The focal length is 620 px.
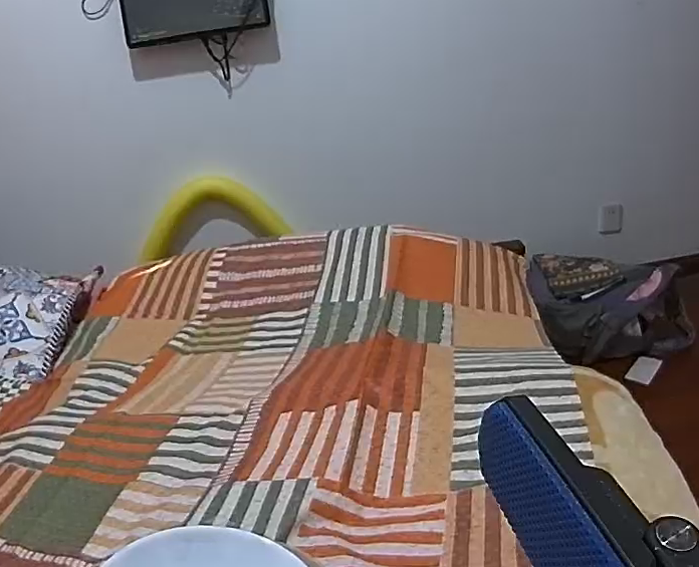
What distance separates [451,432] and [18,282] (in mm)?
847

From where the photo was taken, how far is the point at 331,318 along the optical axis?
881 mm

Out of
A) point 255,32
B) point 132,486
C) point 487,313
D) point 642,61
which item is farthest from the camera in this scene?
point 642,61

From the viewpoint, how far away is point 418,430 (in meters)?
0.582

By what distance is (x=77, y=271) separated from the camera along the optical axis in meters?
1.798

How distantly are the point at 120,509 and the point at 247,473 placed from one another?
12.4 cm

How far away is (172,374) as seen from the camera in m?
0.791

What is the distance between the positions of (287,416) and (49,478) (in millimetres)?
256

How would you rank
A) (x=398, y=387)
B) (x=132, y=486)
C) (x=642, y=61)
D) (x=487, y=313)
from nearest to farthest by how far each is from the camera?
1. (x=132, y=486)
2. (x=398, y=387)
3. (x=487, y=313)
4. (x=642, y=61)

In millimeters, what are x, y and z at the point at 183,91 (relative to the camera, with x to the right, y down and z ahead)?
(-454, -536, 1629)

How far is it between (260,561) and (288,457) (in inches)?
7.75

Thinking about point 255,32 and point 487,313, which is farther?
point 255,32

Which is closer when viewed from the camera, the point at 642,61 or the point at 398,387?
the point at 398,387

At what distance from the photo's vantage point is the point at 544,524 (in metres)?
0.105

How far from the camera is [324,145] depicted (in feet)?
5.702

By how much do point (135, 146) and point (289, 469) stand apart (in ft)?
4.549

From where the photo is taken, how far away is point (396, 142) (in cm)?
175.8

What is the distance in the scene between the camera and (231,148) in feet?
5.605

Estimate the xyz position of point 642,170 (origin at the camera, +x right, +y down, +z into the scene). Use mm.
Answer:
(994, -348, 1890)

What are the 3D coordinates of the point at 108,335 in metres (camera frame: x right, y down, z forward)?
(-0.373, 0.086, 0.921)

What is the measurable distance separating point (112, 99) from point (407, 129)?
2.788 feet

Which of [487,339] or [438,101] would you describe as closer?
[487,339]

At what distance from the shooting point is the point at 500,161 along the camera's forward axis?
1.818 meters
